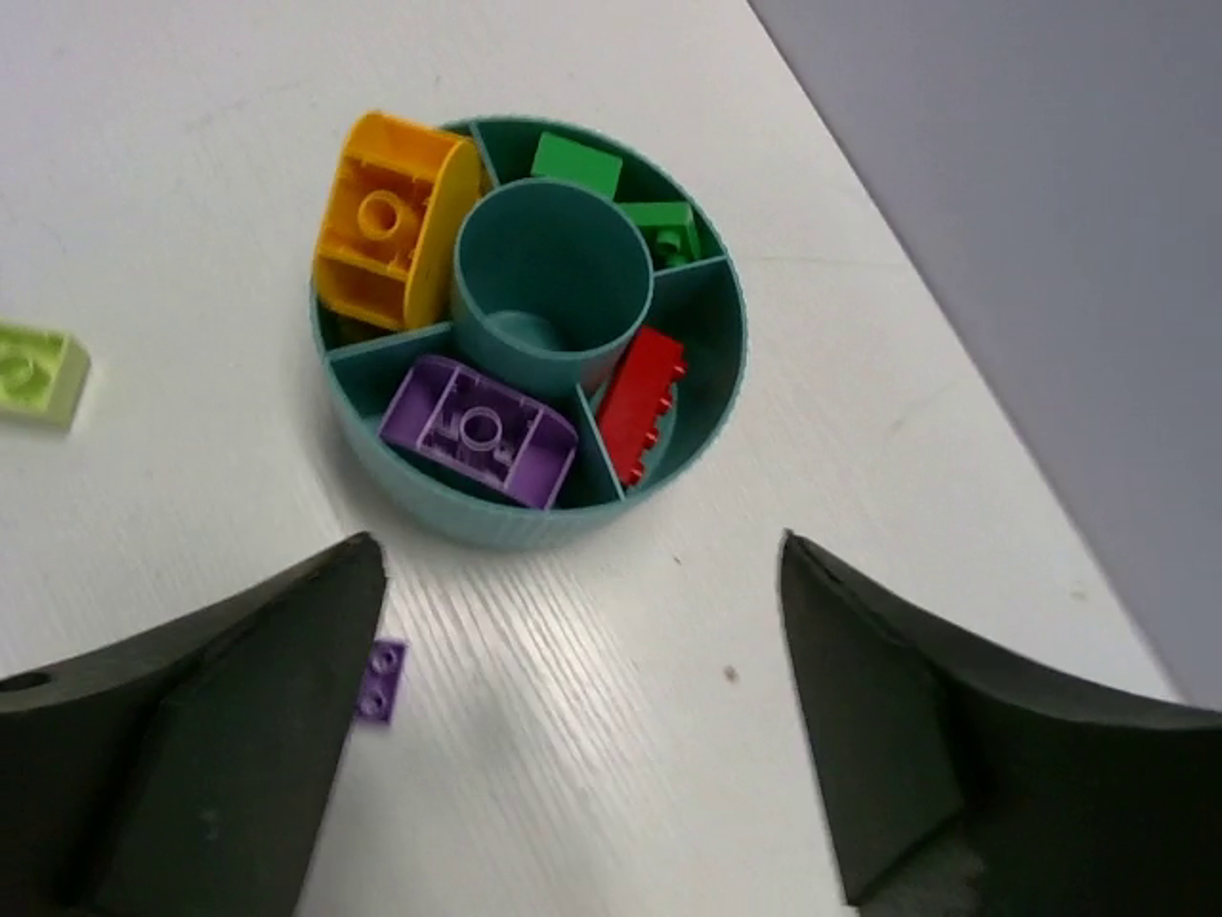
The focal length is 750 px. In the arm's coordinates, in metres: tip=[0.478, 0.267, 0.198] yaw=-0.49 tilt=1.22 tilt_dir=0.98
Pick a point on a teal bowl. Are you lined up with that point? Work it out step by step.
Teal bowl: pixel (501, 518)
Spot straight below the gripper: (475, 637)
Gap right in the picture ≈ -0.004 m
Gap up in the picture ≈ 0.029 m
Picture right, in the arm's axes = (cos(yaw), sin(yaw)) = (cos(-0.49), sin(-0.49)) = (0.882, -0.471)
Picture up, in the arm's axes = (-sin(yaw), cos(yaw)) = (0.471, 0.882)
Move = gap right · picture right + gap up · picture up = -0.004 · (0.882, -0.471) + 0.029 · (0.471, 0.882) = (0.010, 0.027) m
New position = tip + move = (0.478, 0.267) + (0.010, 0.027) = (0.488, 0.294) m
Length of the move = √(0.010² + 0.027²) = 0.029 m
Lined up (within 0.02 m)? 0.029 ≥ 0.02, so no
